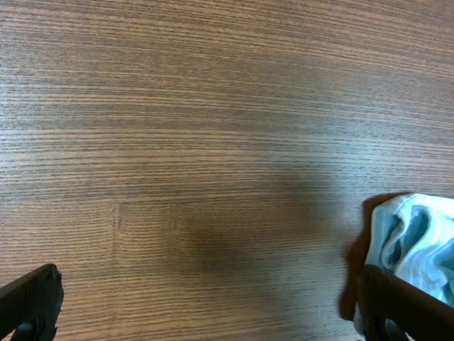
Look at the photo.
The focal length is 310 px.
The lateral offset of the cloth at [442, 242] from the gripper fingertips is 18 centimeters to the right.
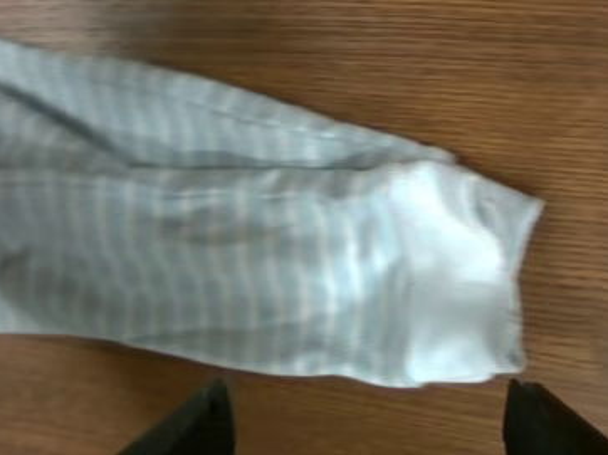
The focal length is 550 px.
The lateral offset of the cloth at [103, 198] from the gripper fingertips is 11 centimeters to the left.
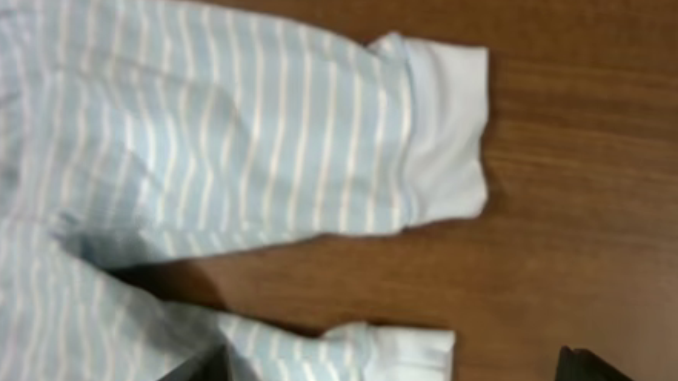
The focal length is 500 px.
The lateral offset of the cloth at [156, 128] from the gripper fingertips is 10 centimeters to the left.
